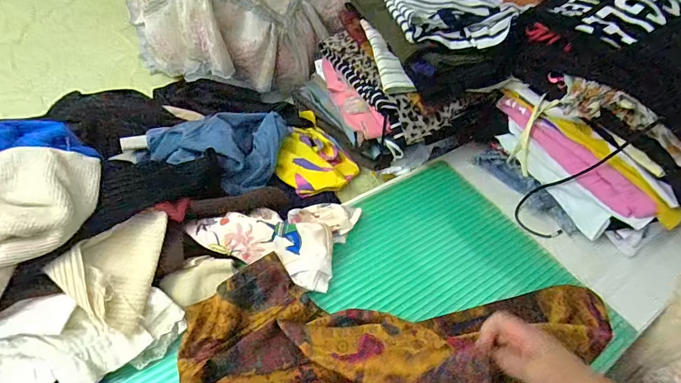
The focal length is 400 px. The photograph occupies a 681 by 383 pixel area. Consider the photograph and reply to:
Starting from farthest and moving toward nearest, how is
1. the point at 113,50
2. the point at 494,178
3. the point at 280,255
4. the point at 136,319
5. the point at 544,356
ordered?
the point at 113,50 > the point at 494,178 > the point at 280,255 > the point at 136,319 > the point at 544,356

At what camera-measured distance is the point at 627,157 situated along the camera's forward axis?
58.6cm

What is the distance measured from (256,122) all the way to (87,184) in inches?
12.14

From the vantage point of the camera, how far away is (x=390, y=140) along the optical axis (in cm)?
71.4

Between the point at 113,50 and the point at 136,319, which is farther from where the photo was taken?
the point at 113,50

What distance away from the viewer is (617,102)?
547mm

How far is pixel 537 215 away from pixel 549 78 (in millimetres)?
242

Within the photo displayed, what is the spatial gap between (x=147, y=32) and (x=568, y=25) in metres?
0.825

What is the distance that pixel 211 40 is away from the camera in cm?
74.2

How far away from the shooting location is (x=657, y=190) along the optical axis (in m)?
0.577

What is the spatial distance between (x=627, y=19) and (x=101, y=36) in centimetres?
117.7

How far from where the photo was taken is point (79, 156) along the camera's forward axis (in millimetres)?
505

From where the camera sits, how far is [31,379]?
476 millimetres

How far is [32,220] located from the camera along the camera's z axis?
441 millimetres

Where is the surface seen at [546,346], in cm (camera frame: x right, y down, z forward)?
(21.3, 15.9, 41.3)

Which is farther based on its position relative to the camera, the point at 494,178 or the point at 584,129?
the point at 494,178

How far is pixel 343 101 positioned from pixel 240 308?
16.26 inches

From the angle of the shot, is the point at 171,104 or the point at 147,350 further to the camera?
the point at 171,104

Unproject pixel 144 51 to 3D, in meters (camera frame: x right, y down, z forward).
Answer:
(-0.511, -0.365, 1.024)

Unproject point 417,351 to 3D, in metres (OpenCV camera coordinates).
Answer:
(0.097, 0.201, 0.505)

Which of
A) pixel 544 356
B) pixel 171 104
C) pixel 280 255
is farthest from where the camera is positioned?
pixel 171 104

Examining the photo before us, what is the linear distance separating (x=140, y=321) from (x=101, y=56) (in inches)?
31.58

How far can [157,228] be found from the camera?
53.2 centimetres
